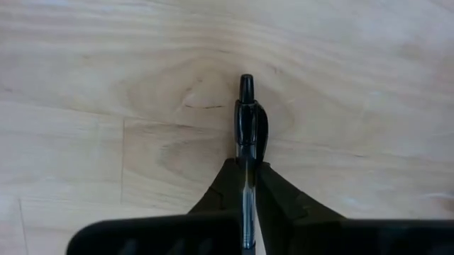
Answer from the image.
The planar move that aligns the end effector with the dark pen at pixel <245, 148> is 0.3 cm to the left and 1.5 cm up.
